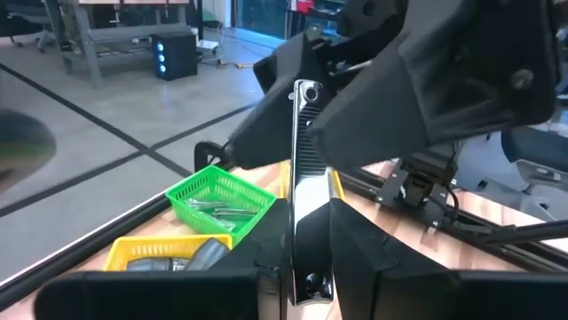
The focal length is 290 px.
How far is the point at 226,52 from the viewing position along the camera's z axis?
14.271 ft

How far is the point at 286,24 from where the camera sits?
173.85 inches

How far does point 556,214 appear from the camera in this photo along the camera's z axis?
1.689 meters

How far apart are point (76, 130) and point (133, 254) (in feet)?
8.005

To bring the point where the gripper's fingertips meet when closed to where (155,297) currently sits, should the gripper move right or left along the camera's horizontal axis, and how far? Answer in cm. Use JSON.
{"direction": "left", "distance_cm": 2.6}

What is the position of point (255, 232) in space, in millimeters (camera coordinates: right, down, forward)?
(-8, 18, 75)

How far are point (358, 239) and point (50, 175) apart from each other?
7.590 feet

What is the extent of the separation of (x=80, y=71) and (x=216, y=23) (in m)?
2.358

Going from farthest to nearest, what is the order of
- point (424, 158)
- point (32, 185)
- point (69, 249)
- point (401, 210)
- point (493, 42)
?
point (32, 185) → point (401, 210) → point (424, 158) → point (69, 249) → point (493, 42)

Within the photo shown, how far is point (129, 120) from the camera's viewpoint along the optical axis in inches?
98.00

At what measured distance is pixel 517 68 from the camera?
0.087m

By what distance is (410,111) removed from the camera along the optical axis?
3.36 inches

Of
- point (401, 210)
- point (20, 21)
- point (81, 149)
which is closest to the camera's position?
point (401, 210)

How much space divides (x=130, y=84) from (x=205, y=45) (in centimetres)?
130.3

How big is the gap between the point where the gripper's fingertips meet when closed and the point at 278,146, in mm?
34

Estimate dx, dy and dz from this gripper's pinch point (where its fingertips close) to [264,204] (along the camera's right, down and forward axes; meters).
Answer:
(-0.048, 0.053, 0.396)

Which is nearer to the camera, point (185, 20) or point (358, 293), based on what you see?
point (358, 293)

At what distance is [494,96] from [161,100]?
3.157 metres

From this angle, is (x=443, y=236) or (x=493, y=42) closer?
(x=493, y=42)

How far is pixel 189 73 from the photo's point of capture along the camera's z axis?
3.491 metres

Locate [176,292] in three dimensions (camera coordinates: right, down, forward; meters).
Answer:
(-0.013, 0.015, 0.034)

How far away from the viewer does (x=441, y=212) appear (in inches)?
21.53

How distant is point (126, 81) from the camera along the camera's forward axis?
10.525 feet

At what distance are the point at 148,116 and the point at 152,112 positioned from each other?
10.6 cm

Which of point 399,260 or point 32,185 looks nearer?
point 399,260

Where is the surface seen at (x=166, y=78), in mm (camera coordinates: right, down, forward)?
(-1372, -968, 3288)

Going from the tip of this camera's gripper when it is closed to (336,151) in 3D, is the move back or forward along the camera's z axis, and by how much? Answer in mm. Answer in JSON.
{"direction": "back", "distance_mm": 30}
